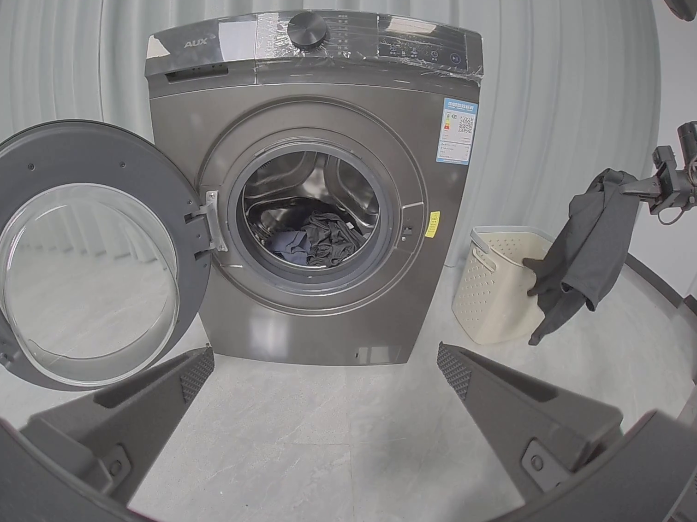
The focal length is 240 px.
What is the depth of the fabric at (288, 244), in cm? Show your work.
True size ≈ 11.9 cm
Endpoints: (268, 239), (309, 250)
Apparent size = √((309 − 268)² + (250 − 239)²) = 42 px
Distance from the camera = focal length × true size / apparent size = 240 × 11.9 / 42 = 68.0 cm
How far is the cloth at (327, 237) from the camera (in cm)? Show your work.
True size ≈ 14.0 cm
Endpoints: (310, 241), (359, 232)
Apparent size = √((359 − 310)² + (241 − 232)²) = 50 px
Distance from the camera = focal length × true size / apparent size = 240 × 14.0 / 50 = 67.2 cm
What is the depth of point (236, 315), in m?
0.56
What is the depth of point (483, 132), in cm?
82.1
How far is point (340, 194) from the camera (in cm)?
71.1
